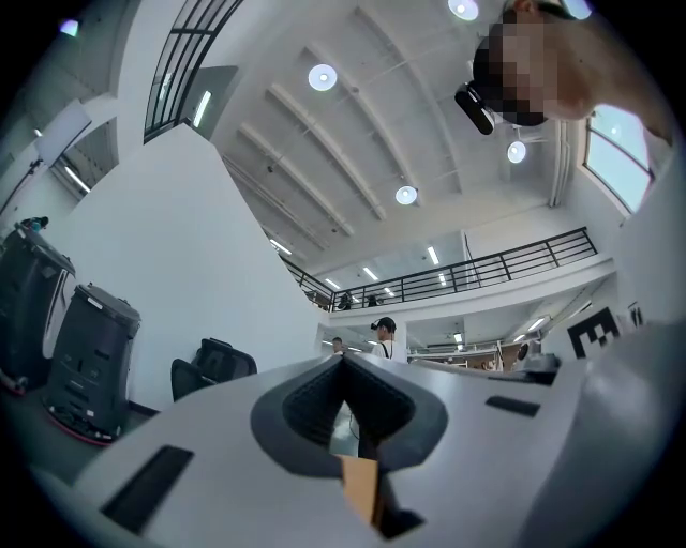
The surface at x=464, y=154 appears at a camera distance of 3377 millimeters.
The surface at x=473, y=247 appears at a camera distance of 4231 millimeters.
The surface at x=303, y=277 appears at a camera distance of 5086 millimeters.
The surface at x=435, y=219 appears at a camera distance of 4889 millimeters.
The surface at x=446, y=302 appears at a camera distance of 3468 millimeters.
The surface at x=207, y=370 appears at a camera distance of 552 millimeters.
